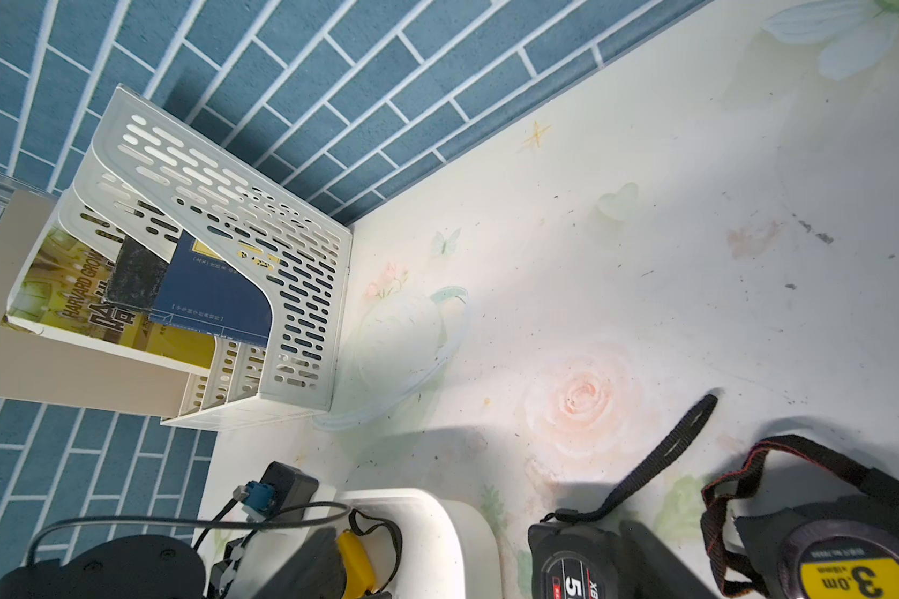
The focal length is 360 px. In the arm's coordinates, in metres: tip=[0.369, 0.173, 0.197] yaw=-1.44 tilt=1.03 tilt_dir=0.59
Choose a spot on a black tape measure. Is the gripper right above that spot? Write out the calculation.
Black tape measure: at (840, 561)
Where the gripper would land: (643, 521)
Gap right in the picture ≈ 0.086 m
Gap up in the picture ≈ -0.011 m
Picture right, in the arm's axes = (cos(yaw), sin(yaw)) = (cos(-1.44), sin(-1.44)) = (0.130, -0.991)
Picture up, in the arm's axes = (-sin(yaw), cos(yaw)) = (0.991, 0.130)
Move = gap right × picture right + gap up × picture up = 0.086 × (0.130, -0.991) + (-0.011) × (0.991, 0.130) = (0.000, -0.087) m
Target = tip + move = (0.369, 0.173) + (0.000, -0.087) = (0.369, 0.086) m
Distance to move = √(0.000² + (-0.087)²) = 0.087 m
Lined up (within 0.02 m)? 0.087 ≥ 0.02, so no
